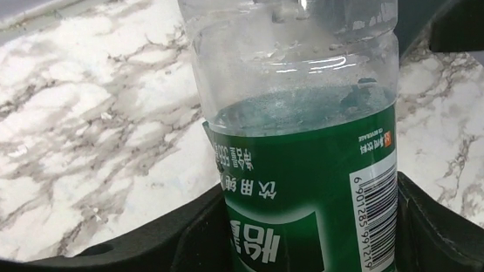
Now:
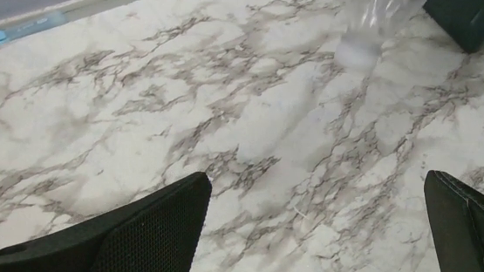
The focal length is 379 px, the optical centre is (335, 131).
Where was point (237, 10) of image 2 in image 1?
[96, 65]
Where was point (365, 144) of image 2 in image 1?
hidden
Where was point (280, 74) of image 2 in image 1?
[169, 140]
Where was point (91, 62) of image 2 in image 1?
out of view
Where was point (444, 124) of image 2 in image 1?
hidden
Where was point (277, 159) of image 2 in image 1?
hidden
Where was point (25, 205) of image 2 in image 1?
out of view
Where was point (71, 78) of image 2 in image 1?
out of view
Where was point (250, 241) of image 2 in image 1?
out of view
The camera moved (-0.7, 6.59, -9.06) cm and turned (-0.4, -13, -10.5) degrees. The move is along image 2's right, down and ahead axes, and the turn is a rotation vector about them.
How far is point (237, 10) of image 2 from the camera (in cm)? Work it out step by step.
Match in image 1: (96, 65)
Lens distortion: small
Corrected for the turn = (96, 65) rotated by (0.4, 13, 10.5) degrees = (216, 38)
Disparity in y = 38 - 10 = 28 px
Pixels from centre = 38 - 131 = -93 px
Depth = (focal length * move down - pixels from centre * move ahead) / disparity = (379 * 6.59 - (-93) * (-9.06)) / 28 = (2497.61 - 842.58) / 28 = 1655.03 / 28 = 59.1 cm
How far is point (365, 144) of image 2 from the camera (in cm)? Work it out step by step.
Match in image 1: hidden, so can't triangulate
Estimated depth ≈ 53.7 cm
